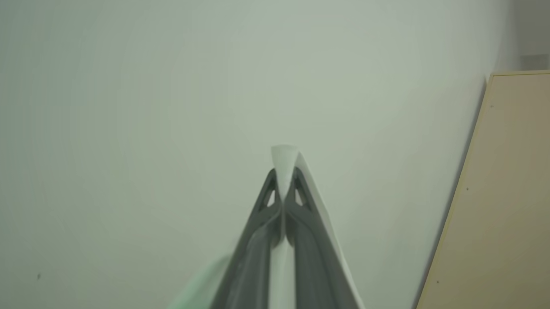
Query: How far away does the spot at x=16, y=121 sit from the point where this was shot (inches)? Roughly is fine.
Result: Close to 13in.
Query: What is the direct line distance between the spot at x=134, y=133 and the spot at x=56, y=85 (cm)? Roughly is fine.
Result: Close to 12cm.
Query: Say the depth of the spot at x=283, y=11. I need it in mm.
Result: It's about 477mm away.
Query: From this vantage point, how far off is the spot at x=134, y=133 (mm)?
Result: It's about 404mm away.
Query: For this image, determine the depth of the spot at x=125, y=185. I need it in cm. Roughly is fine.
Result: Its depth is about 40cm.
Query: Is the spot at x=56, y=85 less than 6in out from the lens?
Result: No.
